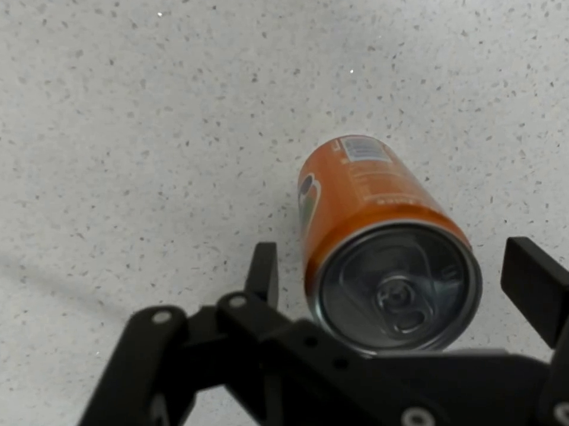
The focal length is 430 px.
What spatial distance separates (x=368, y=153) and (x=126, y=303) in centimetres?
16.7

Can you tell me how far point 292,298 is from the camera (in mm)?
256

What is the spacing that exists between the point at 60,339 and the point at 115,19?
0.186 metres

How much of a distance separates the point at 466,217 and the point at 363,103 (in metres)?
0.088

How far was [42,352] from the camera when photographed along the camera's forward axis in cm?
27.1

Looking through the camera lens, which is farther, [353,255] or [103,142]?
[103,142]

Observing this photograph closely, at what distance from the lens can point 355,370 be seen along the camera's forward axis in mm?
81

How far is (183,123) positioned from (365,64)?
0.093 m

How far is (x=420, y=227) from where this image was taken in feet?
0.416

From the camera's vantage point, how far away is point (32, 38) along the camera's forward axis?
0.659 ft

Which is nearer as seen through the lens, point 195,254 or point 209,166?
point 209,166

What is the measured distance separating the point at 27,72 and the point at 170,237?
0.336 ft

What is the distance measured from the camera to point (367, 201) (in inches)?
5.37

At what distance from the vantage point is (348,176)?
16.2 cm

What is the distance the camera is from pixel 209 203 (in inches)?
9.16

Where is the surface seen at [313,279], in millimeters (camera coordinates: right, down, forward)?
(9, 21, 134)

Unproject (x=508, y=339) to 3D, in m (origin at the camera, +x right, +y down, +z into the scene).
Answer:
(0.144, 0.082, 0.271)

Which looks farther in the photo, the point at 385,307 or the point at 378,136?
the point at 378,136

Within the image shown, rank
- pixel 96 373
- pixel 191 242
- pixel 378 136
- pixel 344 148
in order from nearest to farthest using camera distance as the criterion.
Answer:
pixel 344 148
pixel 378 136
pixel 191 242
pixel 96 373

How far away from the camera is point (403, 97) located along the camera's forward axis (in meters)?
0.211

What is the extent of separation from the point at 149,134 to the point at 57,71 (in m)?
0.048

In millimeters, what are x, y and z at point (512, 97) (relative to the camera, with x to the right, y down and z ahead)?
(115, -58, 210)

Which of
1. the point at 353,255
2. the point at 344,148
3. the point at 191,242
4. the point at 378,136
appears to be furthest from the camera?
the point at 191,242
